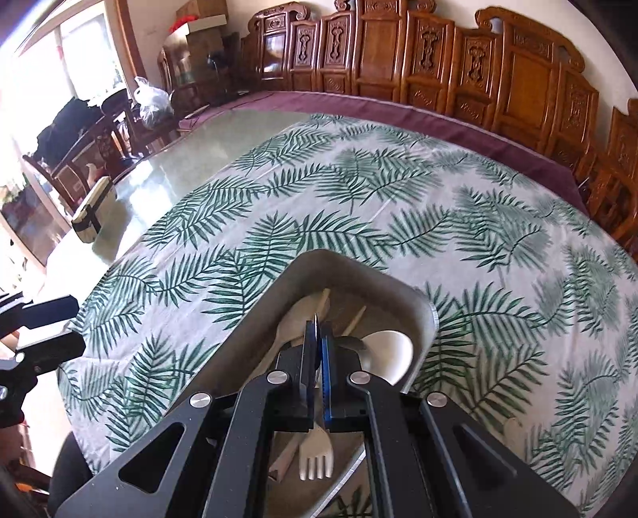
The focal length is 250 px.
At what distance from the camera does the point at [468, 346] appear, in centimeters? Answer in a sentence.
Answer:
In this image, the depth of the point at [468, 346] is roughly 18.6 centimeters.
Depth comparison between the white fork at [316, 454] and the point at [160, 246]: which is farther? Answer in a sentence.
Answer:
Of the white fork at [316, 454] and the point at [160, 246], the more distant from the viewpoint is the point at [160, 246].
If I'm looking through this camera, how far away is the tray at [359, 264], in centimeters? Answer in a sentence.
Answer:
The estimated depth of the tray at [359, 264] from the camera is 19.0 centimeters.
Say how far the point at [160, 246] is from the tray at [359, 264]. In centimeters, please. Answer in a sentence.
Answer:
Taking depth into account, the point at [160, 246] and the tray at [359, 264] are 29.2 centimeters apart.
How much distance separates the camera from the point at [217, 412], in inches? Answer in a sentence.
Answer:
The camera sees the point at [217, 412] at a depth of 2.6 inches.
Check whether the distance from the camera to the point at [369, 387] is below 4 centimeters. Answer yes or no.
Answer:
no
